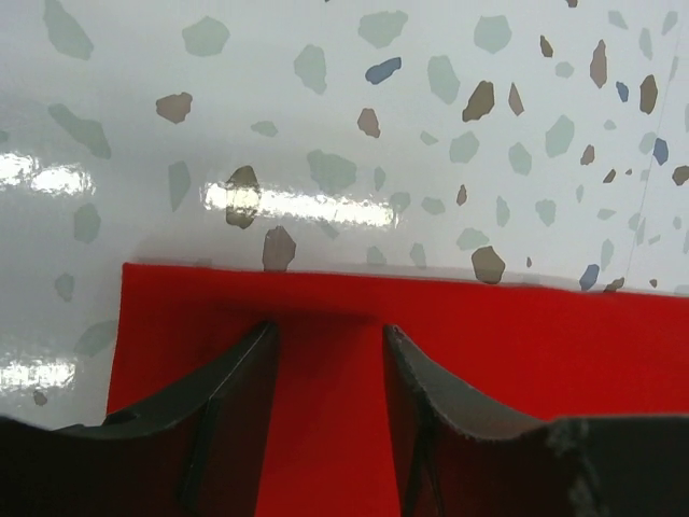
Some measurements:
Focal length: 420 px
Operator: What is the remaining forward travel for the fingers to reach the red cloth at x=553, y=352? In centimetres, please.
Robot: 2.3 centimetres
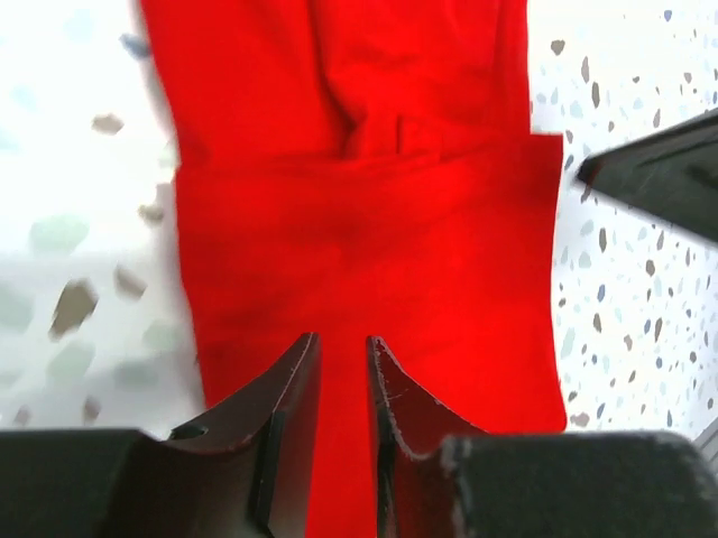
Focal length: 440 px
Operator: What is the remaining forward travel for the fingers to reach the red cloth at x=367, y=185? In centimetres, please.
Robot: 7.9 centimetres
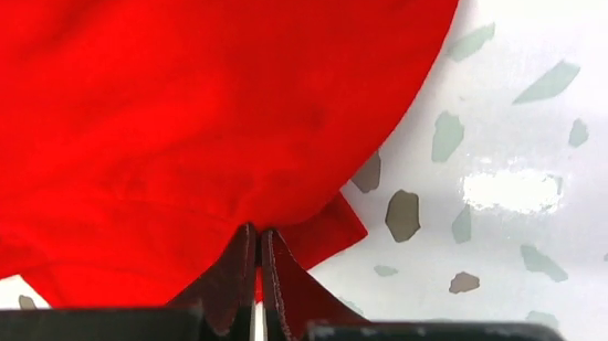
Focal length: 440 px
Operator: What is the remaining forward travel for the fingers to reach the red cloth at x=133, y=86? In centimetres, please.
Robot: 4.7 centimetres
